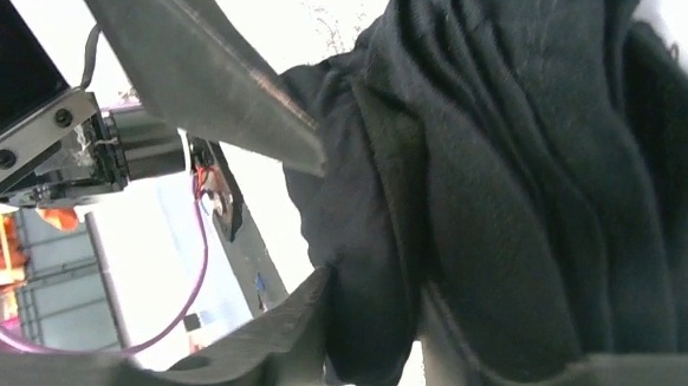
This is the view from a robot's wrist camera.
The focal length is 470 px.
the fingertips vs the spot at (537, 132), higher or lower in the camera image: lower
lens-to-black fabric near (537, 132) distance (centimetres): 8
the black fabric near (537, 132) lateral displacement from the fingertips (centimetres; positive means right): +3
